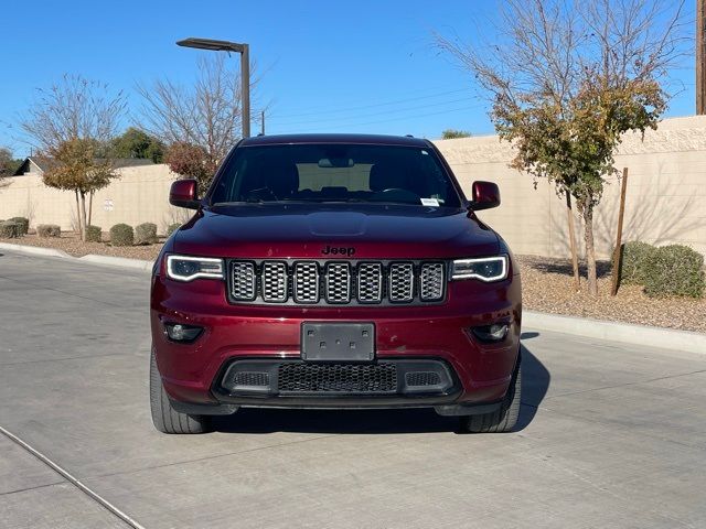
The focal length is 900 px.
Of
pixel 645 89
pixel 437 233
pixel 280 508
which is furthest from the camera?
pixel 645 89

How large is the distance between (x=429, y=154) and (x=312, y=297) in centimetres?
214

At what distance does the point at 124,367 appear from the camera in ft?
24.6

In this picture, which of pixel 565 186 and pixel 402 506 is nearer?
pixel 402 506

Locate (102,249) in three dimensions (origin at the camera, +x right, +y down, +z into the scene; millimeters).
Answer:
(-7062, -419, 25250)

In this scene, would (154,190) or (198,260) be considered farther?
(154,190)

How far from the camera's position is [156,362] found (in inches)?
191

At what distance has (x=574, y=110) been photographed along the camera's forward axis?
1162 centimetres

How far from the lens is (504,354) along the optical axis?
15.4ft

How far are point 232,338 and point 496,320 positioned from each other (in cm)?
135

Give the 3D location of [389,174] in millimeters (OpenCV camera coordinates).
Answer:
(249, -605, 6035)

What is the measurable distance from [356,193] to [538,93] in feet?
24.4

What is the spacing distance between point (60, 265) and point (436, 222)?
17.1m

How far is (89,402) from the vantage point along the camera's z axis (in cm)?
616

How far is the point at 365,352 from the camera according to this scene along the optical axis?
4.38 m

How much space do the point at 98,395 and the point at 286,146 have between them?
2225 millimetres

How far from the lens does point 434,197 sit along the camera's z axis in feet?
19.2

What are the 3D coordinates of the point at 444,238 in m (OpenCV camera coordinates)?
(0.48, -0.14, 4.68)

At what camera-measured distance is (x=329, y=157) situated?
6.13m

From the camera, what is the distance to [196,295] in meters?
4.54

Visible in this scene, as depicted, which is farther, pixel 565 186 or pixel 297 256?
pixel 565 186

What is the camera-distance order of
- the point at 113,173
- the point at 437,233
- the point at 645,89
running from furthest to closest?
1. the point at 113,173
2. the point at 645,89
3. the point at 437,233

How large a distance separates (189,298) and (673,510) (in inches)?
99.5
